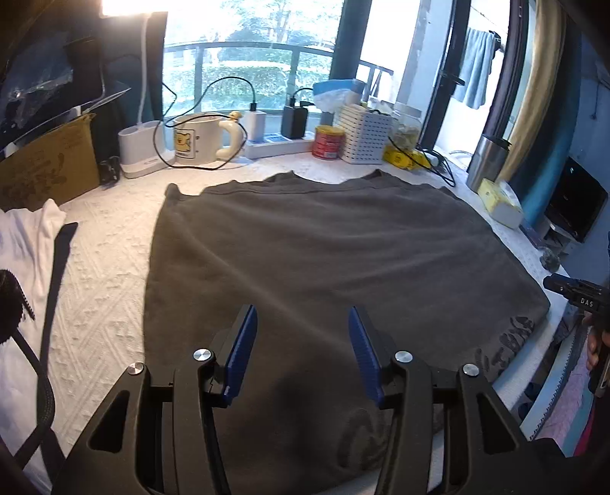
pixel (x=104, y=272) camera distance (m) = 0.175
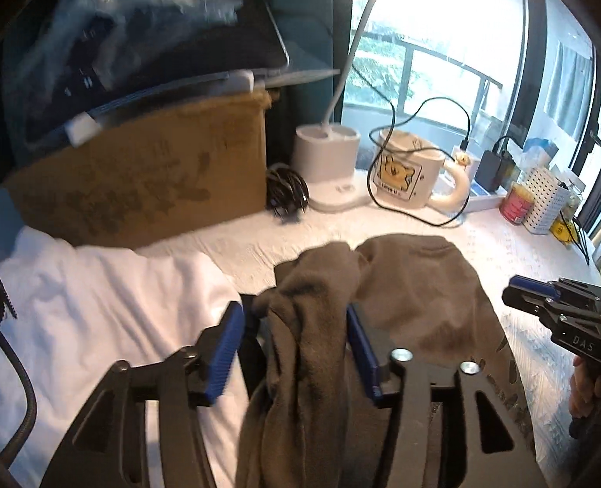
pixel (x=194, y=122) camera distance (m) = 0.146
